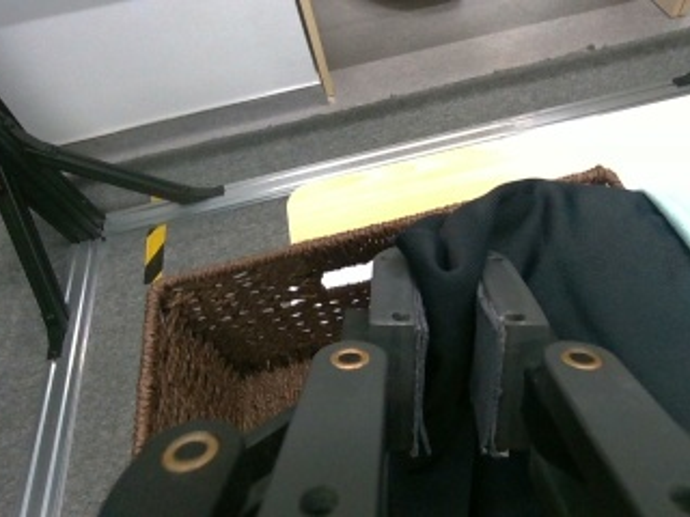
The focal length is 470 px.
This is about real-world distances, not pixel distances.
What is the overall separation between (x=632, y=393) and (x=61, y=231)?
1.44 meters

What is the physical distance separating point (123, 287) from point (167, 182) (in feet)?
0.95

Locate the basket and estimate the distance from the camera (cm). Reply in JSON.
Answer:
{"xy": [246, 313], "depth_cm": 29.0}

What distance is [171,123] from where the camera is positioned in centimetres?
144.3

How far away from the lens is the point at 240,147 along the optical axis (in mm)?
1428

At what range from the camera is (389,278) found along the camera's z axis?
95 millimetres

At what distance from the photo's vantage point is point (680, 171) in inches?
14.74

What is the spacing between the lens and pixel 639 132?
17.00 inches

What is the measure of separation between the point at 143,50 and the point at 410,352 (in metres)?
1.41

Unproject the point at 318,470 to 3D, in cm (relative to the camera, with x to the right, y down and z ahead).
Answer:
(-0.3, 2.3, 5.1)

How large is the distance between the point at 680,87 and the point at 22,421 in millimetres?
1852

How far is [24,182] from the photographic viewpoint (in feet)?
3.71

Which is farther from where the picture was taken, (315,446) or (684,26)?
(684,26)

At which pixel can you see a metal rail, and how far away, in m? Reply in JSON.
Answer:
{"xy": [67, 356], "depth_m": 1.120}

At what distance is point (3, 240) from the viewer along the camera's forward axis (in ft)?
4.54

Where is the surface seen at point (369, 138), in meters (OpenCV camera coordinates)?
(0.075, -0.347, 1.356)

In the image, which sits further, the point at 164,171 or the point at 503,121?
the point at 164,171

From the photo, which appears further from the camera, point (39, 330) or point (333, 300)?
point (39, 330)

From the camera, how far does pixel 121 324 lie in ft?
3.75
